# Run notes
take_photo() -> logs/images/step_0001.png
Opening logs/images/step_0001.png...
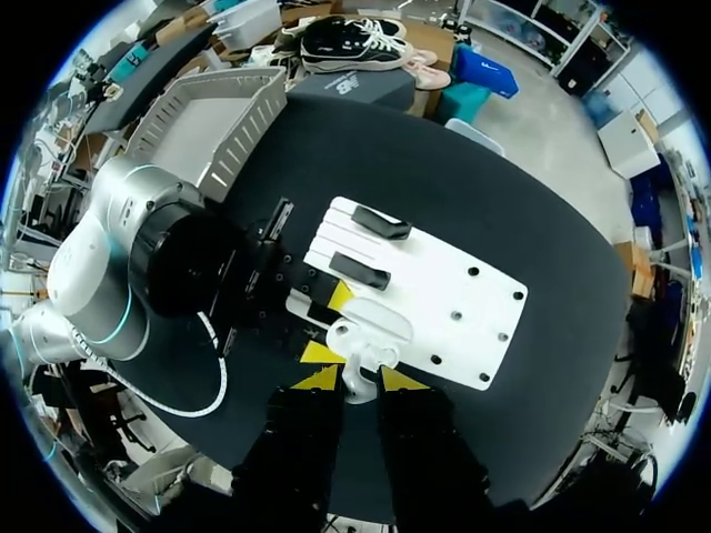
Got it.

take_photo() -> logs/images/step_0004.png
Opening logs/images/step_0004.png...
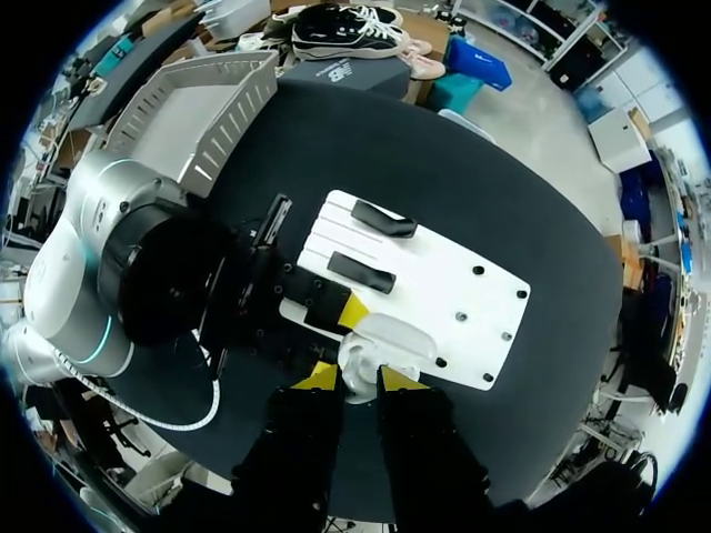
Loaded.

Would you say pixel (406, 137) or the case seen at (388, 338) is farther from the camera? pixel (406, 137)
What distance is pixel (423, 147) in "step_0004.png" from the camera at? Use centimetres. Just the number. 27.5
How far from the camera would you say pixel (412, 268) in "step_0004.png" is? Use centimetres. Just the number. 26.3
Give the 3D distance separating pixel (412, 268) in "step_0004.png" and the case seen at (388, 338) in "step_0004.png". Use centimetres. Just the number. 15.6
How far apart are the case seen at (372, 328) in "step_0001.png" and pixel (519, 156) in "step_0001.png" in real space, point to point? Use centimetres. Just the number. 155.1
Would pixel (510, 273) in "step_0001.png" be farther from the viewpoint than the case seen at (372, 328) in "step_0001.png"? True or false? True
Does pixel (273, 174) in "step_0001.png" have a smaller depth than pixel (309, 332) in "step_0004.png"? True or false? False
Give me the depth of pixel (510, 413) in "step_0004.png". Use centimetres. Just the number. 27.3
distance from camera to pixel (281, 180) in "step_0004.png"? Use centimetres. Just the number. 26.8
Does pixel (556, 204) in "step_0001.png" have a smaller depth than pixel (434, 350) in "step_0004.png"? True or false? False
